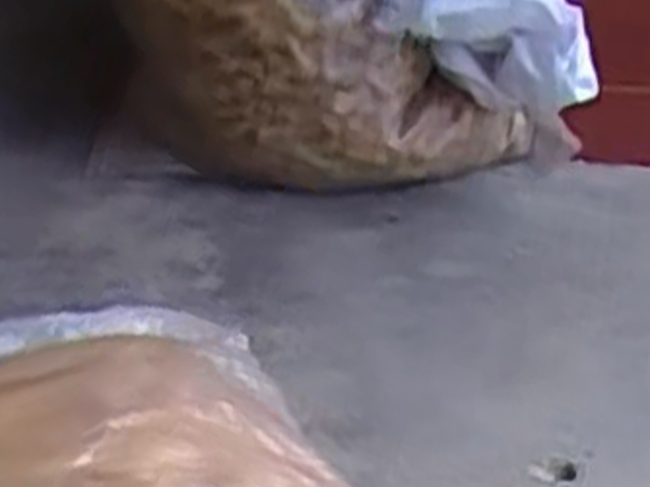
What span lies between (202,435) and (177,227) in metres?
0.516

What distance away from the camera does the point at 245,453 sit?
89.2cm

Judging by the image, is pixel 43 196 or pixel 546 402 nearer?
pixel 546 402

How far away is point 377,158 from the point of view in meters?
1.427

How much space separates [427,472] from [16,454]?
14.58 inches

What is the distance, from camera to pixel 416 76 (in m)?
1.382

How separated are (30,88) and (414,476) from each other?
81.7cm

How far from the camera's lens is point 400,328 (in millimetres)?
1213

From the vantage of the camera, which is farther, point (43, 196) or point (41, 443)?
point (43, 196)

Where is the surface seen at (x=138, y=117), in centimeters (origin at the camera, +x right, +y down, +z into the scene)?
(-20.9, -14.2, 150.9)

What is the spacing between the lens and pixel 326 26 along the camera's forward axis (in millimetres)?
1363

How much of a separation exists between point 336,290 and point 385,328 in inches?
3.56

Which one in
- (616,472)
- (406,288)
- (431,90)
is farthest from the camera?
(431,90)

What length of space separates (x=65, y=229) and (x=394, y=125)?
35.8 cm

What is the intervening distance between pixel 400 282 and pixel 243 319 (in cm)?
15.7

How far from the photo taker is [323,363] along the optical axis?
1209 millimetres

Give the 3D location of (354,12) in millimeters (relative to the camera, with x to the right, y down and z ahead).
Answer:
(29, -233, 1347)

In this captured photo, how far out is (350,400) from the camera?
1.168 meters

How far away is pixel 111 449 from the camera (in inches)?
33.14

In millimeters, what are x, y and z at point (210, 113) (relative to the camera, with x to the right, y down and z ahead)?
(-120, -137, 1414)

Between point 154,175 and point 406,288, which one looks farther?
point 154,175

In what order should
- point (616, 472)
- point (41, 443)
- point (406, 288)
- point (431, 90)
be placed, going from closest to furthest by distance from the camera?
1. point (41, 443)
2. point (616, 472)
3. point (406, 288)
4. point (431, 90)

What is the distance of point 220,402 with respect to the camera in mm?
936
